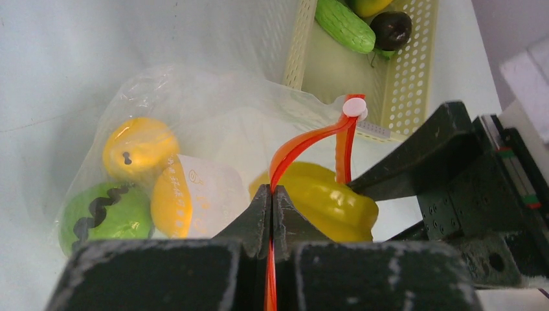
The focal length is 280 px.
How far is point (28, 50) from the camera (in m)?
0.295
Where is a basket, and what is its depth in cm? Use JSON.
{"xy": [330, 71], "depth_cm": 43.9}
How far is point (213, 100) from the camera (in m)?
0.367
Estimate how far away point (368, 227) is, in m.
0.186
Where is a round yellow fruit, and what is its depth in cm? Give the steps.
Position in the image: (142, 145)
Edges: (114, 177), (164, 123)
Apparent size = √((164 − 114)² + (177 − 123)²) = 74 px
Real size ≈ 7.5 cm
Distance = focal length × real size / apparent size = 280 × 7.5 / 74 = 28.4 cm
